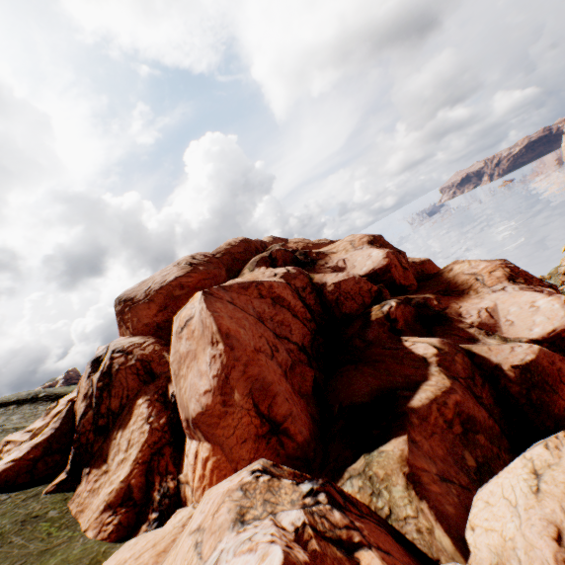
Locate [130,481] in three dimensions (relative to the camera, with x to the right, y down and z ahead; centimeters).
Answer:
(-1081, 1424, 2224)

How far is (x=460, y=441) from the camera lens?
630 inches

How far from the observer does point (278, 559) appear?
6.55 meters

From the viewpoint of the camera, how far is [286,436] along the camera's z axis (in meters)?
16.4

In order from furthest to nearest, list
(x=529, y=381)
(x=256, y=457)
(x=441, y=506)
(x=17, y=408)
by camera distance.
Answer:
(x=17, y=408) > (x=529, y=381) > (x=256, y=457) > (x=441, y=506)

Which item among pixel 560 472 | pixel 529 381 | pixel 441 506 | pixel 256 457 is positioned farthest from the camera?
pixel 529 381

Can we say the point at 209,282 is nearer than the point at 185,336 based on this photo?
No

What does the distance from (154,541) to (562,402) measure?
25.4m

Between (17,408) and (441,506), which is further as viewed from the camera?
(17,408)

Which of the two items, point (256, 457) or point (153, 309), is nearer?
point (256, 457)

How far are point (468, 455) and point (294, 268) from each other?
21953 millimetres

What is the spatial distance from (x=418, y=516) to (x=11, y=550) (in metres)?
25.9

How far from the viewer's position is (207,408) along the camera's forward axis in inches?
723

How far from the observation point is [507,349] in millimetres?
21754

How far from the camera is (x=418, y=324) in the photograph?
2727cm

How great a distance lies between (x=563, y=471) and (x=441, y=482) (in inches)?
183

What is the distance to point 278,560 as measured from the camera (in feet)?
21.4

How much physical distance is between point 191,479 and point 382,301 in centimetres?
2053

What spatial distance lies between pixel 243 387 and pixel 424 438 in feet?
30.8

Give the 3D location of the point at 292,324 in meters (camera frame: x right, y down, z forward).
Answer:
(0.87, 3.68, 26.94)

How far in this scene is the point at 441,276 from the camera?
3612 centimetres

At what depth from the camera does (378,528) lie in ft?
32.8

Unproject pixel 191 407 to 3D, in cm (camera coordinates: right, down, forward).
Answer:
(-572, 787, 1959)
